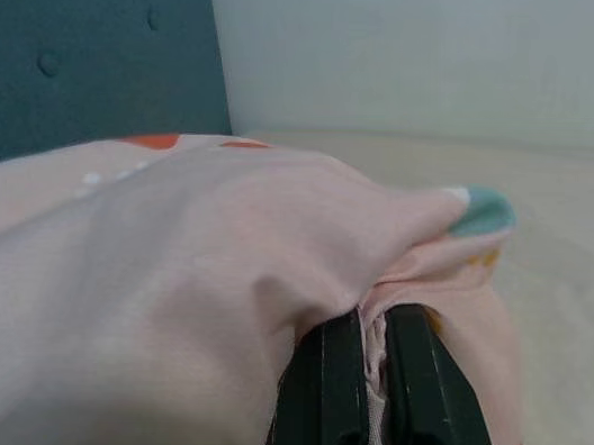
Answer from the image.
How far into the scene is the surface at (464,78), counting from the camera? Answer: 80.8 cm
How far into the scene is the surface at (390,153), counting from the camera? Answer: 82.1 cm
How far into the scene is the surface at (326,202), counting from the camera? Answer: 9.6 cm
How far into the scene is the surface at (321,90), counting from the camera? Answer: 86.2 cm
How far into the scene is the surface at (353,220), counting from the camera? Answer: 9.5 cm
